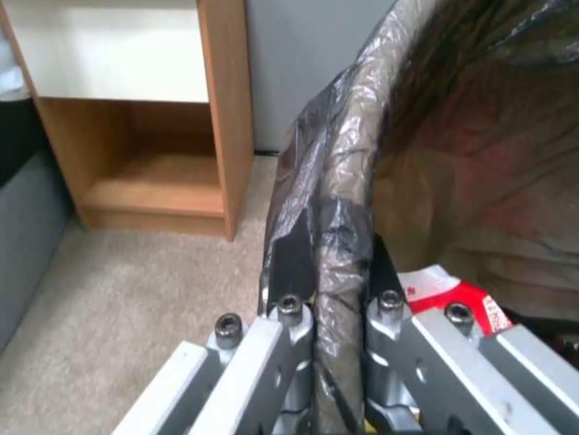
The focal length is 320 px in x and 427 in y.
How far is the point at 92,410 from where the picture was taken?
550mm

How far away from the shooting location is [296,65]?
886 millimetres

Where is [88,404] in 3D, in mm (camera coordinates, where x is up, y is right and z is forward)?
(-246, -353, 556)

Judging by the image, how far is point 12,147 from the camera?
0.625 metres

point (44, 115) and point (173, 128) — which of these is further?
point (173, 128)

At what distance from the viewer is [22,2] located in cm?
53.9

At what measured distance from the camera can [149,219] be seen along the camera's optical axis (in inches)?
32.33

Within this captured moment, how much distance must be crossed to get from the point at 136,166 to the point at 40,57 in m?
0.331

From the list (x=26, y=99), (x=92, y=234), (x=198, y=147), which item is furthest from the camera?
(x=198, y=147)

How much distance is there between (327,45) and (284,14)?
0.428ft

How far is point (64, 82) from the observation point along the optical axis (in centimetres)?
60.9

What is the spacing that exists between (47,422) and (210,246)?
1.277 ft

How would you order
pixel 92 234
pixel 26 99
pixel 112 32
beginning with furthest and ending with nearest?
pixel 92 234 → pixel 26 99 → pixel 112 32

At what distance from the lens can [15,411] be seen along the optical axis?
54.7 centimetres

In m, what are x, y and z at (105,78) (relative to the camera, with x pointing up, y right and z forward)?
(0.197, -0.345, 0.596)

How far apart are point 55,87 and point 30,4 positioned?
0.367ft

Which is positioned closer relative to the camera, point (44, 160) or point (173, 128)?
point (44, 160)

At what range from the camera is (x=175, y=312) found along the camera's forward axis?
0.672 m

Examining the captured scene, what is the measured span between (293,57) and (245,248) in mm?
417

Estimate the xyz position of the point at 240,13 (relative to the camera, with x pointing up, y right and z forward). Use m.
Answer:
(0.376, -0.121, 0.777)

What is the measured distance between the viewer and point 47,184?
2.318 ft

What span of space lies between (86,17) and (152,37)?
111 millimetres

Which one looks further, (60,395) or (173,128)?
(173,128)
